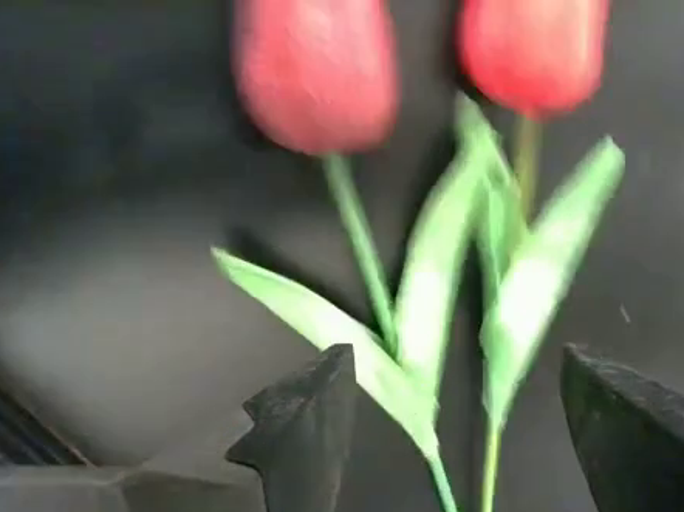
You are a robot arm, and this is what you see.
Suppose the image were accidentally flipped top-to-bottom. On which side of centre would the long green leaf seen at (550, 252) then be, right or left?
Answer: right
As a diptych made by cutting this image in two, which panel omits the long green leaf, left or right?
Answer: left
